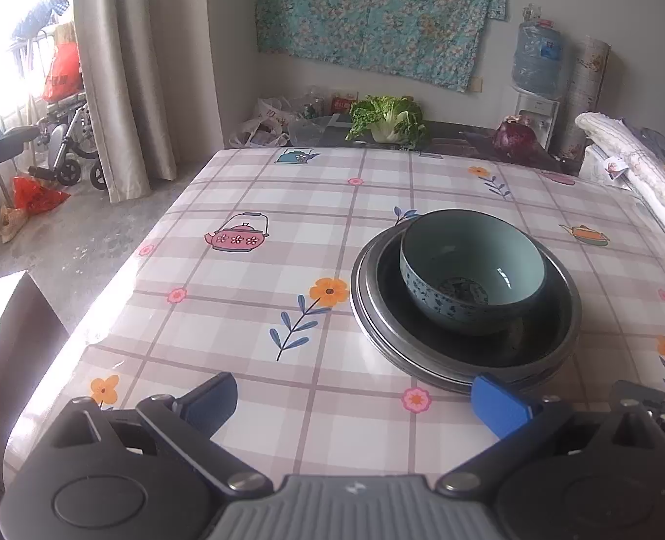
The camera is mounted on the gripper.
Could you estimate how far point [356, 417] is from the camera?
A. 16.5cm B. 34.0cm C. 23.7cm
C
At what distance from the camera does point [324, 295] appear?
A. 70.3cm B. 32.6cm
B
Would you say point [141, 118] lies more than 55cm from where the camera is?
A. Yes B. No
A
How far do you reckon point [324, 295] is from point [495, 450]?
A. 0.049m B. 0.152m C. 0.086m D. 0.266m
D
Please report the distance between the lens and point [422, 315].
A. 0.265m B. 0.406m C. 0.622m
A
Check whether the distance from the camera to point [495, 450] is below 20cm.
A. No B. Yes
B
